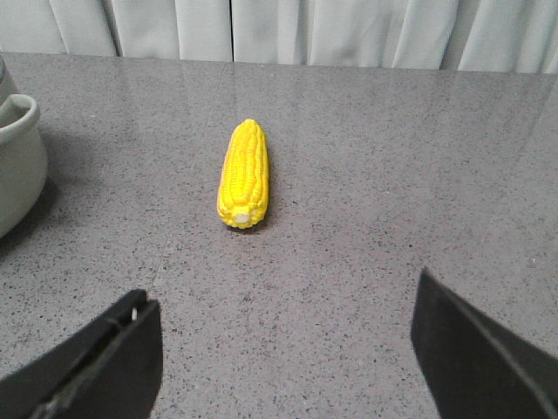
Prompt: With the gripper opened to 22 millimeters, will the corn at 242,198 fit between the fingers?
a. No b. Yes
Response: a.

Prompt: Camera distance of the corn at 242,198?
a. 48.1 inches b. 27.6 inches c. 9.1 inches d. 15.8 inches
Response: d.

